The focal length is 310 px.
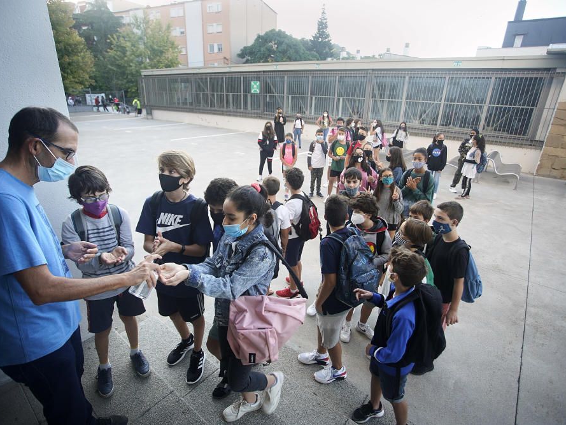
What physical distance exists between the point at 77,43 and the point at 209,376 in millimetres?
25835

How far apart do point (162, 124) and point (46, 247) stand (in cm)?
2111

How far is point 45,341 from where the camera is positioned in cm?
154

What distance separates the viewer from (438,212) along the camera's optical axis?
262 centimetres

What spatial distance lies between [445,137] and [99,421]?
13395 millimetres

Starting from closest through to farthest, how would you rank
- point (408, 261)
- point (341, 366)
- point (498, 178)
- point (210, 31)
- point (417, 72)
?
point (408, 261) → point (341, 366) → point (498, 178) → point (417, 72) → point (210, 31)

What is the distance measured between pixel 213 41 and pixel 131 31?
11518 millimetres

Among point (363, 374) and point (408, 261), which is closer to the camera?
point (408, 261)

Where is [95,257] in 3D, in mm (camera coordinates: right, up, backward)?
(-1339, -323, -2170)

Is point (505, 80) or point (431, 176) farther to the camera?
point (505, 80)

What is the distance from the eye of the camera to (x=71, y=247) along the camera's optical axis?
203 centimetres

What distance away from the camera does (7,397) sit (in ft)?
7.55

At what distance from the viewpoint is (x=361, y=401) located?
243 centimetres

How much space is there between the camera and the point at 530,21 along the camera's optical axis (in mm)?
28217

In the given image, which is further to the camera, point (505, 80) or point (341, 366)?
point (505, 80)

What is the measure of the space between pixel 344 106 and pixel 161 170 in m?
14.0

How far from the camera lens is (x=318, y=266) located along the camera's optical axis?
452cm

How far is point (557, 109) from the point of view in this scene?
9.60 meters

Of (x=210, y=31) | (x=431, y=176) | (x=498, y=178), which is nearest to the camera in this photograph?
(x=431, y=176)

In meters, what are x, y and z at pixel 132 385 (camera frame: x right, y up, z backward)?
(-1.21, -1.40, -2.46)

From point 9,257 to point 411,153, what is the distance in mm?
12454

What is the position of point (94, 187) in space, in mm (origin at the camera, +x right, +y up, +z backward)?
(-1308, 172, -2112)

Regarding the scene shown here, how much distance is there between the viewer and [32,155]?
4.92 ft
